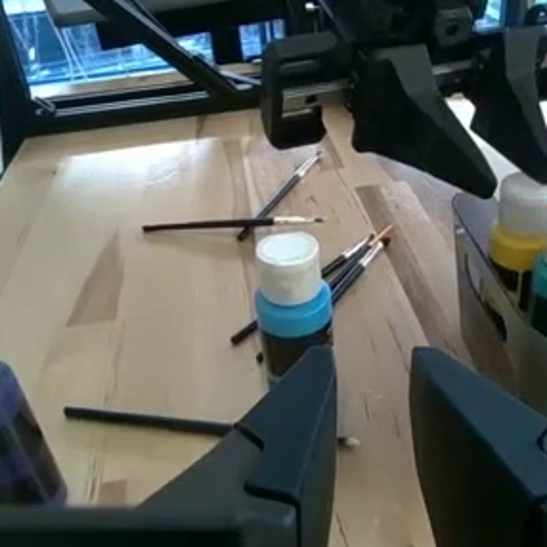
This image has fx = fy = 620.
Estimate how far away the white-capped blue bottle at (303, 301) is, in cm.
26.9
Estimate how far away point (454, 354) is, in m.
0.344
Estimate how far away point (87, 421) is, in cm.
32.1
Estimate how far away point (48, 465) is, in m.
0.265
